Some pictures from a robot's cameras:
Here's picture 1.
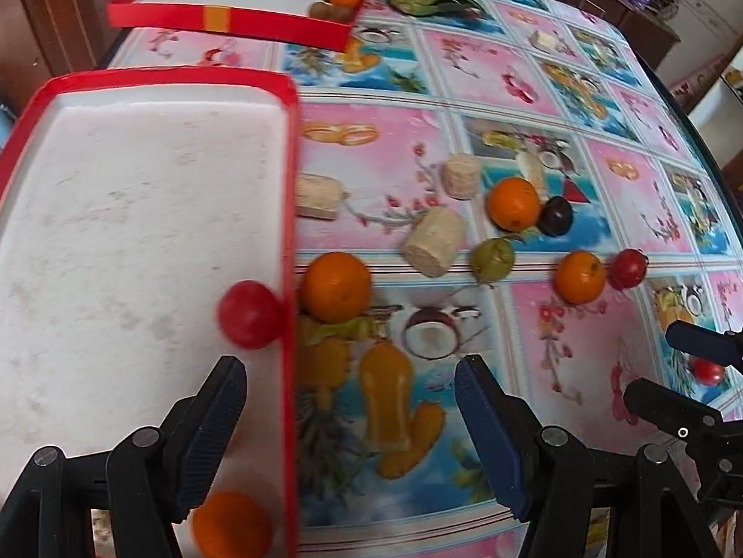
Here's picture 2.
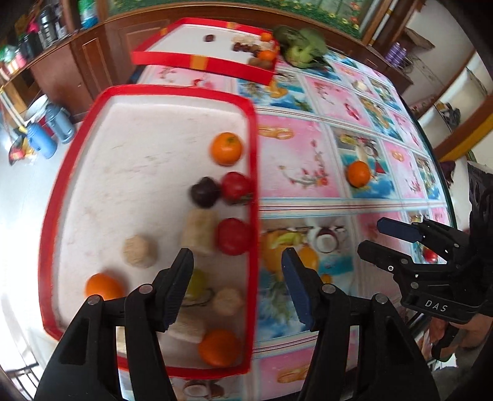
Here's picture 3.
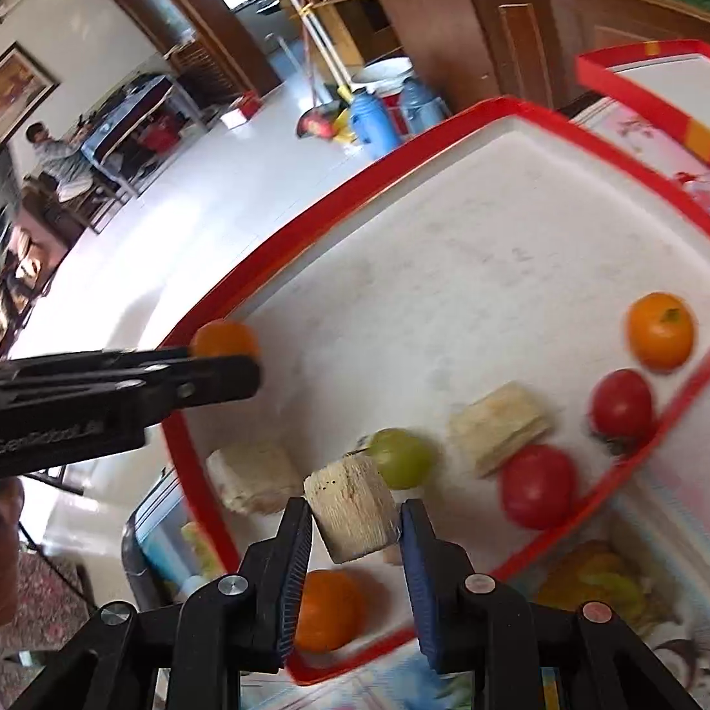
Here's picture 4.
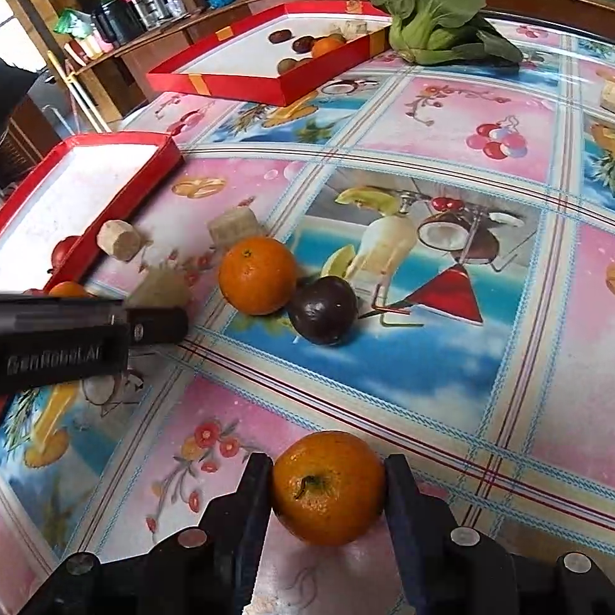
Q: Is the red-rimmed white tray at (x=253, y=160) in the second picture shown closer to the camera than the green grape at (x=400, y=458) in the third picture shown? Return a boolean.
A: False
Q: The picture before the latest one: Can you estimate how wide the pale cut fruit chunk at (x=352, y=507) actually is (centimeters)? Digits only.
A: 2.3
